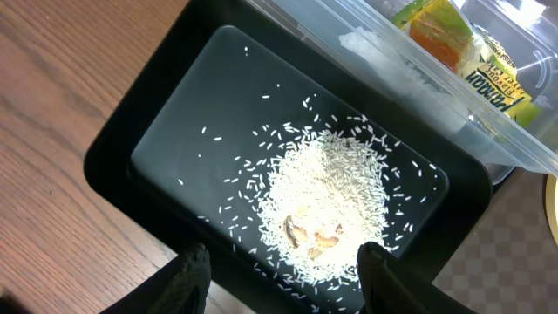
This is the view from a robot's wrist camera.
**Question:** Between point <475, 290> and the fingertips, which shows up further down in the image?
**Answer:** point <475, 290>

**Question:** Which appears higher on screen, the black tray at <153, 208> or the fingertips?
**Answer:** the black tray at <153, 208>

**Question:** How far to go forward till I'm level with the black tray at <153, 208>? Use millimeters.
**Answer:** 134 millimeters

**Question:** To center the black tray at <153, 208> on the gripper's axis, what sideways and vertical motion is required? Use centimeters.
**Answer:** left by 11.2 centimeters; down by 7.8 centimeters

